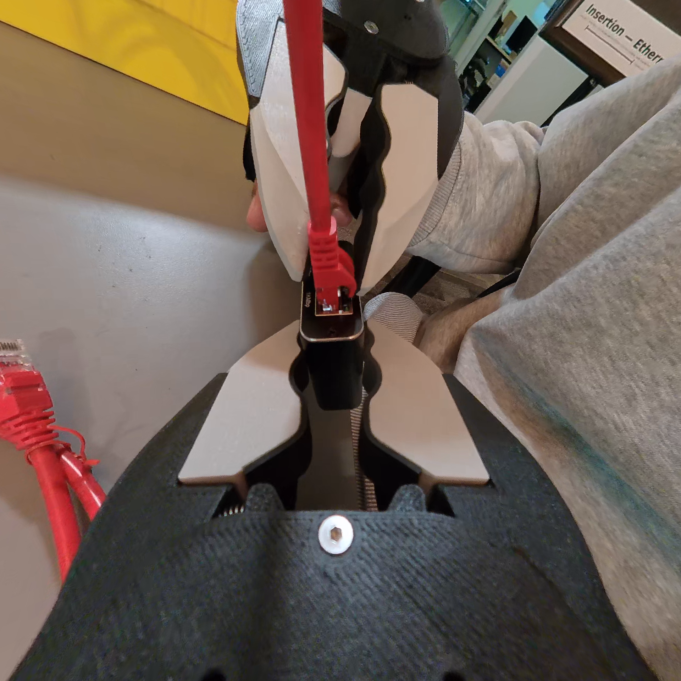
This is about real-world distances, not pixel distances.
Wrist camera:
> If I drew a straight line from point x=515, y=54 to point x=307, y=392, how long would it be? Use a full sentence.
In the real scene, point x=515, y=54 and point x=307, y=392 are separated by 4765 millimetres, point to point.
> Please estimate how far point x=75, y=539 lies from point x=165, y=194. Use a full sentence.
The Euclidean distance from point x=75, y=539 to point x=165, y=194 measures 189 millimetres.
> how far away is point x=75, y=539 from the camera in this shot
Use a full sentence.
Measured from the camera, point x=75, y=539 is 93 millimetres away.
